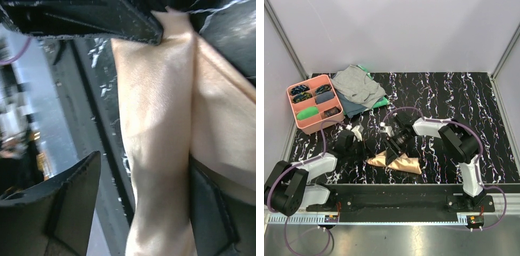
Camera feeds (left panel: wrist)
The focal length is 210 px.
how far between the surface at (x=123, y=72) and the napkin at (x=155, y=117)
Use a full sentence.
The segment joining the surface at (x=123, y=72) and the napkin at (x=155, y=117) has a length of 1.5 inches.
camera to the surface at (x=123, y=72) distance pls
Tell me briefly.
The surface at (x=123, y=72) is at a depth of 5.3 inches.
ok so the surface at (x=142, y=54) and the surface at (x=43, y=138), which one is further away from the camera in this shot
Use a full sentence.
Of the surface at (x=142, y=54) and the surface at (x=43, y=138), the one sitting further away is the surface at (x=43, y=138).
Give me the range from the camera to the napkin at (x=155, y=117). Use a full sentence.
Looking through the camera, the napkin at (x=155, y=117) is about 4.8 inches away.
